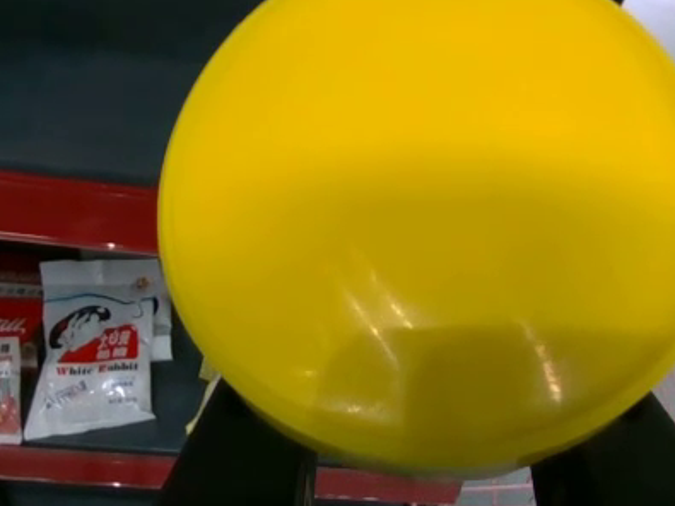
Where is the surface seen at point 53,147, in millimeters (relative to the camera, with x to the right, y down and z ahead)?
(-168, -62, 342)

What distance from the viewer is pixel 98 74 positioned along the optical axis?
0.405 metres

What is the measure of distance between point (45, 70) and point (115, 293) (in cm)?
37.5

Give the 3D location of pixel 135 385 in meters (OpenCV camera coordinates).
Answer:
(-0.239, 0.159, 0.671)

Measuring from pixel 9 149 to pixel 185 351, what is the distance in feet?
1.438

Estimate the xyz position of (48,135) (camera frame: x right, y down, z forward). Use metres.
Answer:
(-0.176, -0.071, 0.351)

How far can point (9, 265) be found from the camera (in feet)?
2.520

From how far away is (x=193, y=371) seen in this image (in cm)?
71.4

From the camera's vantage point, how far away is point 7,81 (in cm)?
38.7

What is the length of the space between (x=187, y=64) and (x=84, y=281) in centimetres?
40.2

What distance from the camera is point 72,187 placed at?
12.93 inches

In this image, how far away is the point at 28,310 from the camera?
0.701 m

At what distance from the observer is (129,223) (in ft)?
1.092

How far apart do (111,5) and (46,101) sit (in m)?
0.150

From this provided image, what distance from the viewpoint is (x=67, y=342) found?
679 mm

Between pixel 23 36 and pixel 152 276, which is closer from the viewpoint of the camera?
pixel 23 36

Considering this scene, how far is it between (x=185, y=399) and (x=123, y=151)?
1.381 feet

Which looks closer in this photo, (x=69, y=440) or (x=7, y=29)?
(x=7, y=29)

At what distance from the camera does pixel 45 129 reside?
0.355m

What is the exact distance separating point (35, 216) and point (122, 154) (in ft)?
0.197
